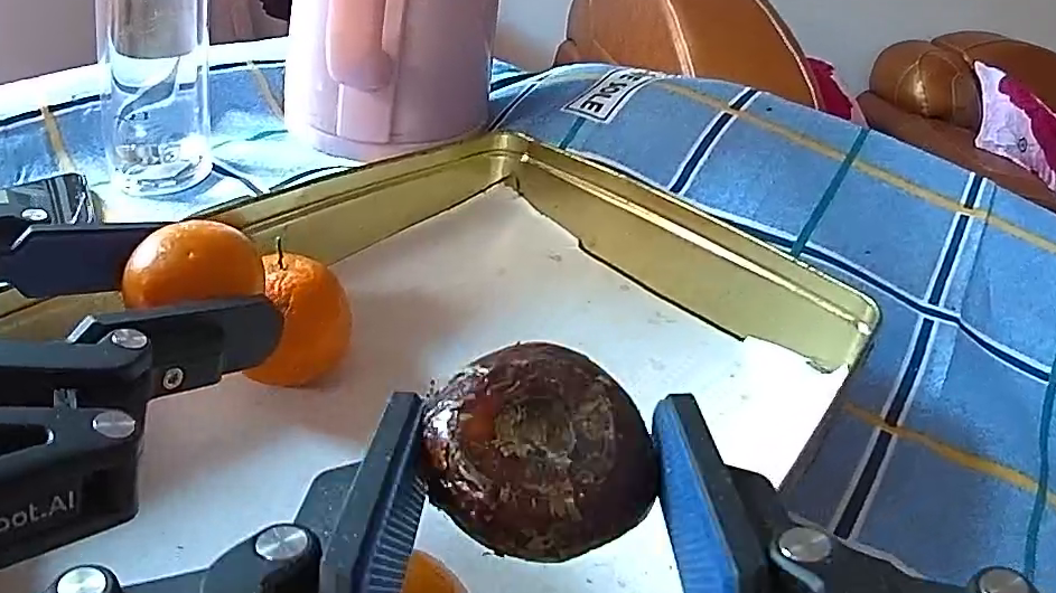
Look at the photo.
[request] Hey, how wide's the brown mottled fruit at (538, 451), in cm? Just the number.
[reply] 3.6
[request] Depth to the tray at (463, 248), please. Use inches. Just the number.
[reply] 12.0
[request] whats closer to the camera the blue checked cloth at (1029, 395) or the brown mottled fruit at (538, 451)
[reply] brown mottled fruit
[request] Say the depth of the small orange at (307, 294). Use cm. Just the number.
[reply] 20.8
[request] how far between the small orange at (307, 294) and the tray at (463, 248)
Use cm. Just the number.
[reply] 10.5
